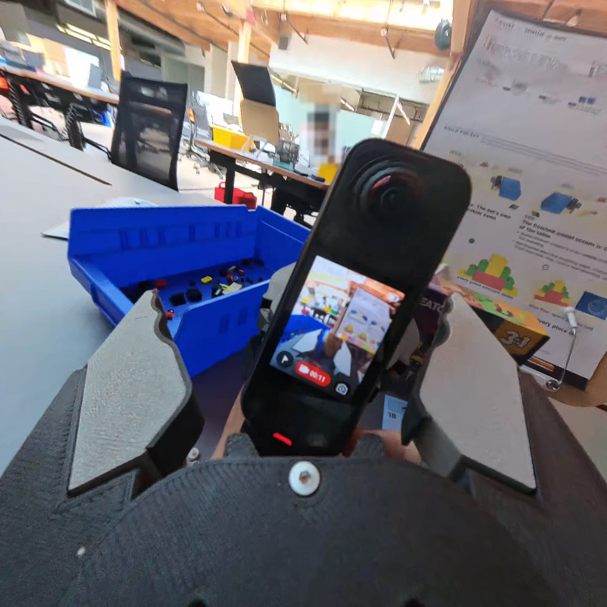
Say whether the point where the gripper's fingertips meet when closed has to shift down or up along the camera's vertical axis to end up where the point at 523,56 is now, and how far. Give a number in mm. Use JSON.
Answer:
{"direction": "up", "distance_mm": 322}

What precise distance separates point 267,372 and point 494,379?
2.84 inches

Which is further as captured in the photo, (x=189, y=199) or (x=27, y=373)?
(x=189, y=199)

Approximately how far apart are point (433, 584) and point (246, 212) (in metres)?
0.483

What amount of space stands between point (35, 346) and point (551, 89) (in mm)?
666

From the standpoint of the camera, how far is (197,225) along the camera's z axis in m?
0.392

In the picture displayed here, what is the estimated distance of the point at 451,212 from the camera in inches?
3.08

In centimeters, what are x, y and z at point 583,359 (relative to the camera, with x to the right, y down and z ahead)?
(32.4, 6.5, 29.5)

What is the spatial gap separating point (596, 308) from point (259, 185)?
219.8 centimetres

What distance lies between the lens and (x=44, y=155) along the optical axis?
80.0 centimetres

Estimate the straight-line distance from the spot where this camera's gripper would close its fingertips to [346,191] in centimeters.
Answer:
7.5

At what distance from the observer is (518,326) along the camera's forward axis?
228 millimetres

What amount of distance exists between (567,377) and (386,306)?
360 millimetres

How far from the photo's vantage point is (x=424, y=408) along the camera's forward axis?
68mm

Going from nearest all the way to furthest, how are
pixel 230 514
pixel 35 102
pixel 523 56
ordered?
pixel 230 514
pixel 523 56
pixel 35 102

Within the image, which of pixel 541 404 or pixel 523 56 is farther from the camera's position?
pixel 523 56

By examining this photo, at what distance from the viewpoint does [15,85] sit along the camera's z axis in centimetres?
283.4

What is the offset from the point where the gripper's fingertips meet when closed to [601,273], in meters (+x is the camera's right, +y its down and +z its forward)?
(0.343, -0.021, 0.140)

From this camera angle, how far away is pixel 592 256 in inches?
11.60

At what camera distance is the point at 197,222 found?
1.277 feet

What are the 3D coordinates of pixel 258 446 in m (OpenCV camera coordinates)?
(-0.017, 0.054, 0.097)

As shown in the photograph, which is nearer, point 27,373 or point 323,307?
point 323,307

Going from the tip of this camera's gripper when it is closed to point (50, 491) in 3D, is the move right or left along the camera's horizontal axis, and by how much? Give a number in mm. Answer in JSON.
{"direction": "left", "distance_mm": 50}

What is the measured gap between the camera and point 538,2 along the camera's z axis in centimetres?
337.8

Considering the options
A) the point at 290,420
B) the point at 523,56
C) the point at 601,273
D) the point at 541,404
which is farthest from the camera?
the point at 523,56

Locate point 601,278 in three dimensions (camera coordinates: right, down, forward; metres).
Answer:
(0.343, -0.029, 0.293)

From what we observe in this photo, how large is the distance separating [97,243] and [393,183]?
0.351 metres
